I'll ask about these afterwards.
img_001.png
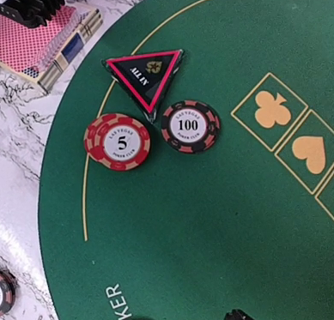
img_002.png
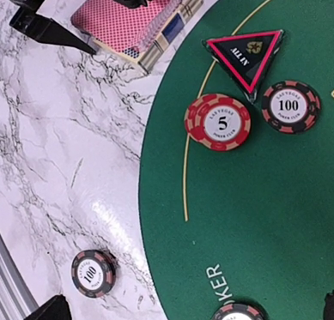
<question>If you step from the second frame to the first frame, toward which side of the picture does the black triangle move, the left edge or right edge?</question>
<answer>left edge</answer>
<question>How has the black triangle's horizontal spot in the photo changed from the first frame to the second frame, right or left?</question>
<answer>right</answer>
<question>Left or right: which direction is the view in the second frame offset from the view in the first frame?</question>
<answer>left</answer>
